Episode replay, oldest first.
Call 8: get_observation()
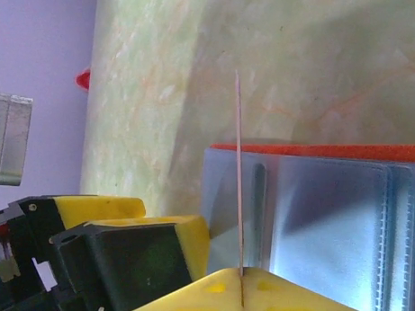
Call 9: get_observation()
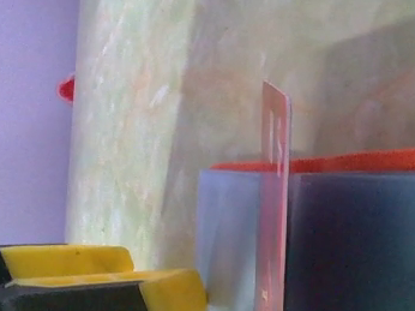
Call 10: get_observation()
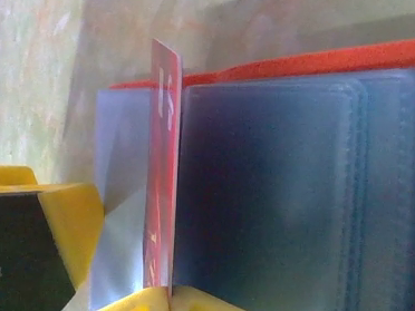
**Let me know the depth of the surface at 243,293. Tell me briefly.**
I'd say 10.7 centimeters.

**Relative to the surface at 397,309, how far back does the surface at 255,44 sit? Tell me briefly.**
3.7 centimeters farther.

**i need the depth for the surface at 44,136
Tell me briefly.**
Approximately 26.3 centimeters.

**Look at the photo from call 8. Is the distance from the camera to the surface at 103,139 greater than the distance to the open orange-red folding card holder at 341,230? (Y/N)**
Y

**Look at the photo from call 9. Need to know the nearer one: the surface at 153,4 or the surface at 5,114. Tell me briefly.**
Should be the surface at 153,4.

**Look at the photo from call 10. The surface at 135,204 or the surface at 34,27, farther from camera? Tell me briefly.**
Looks like the surface at 34,27.

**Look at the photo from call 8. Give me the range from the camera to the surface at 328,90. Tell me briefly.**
Its depth is about 13.6 centimeters.

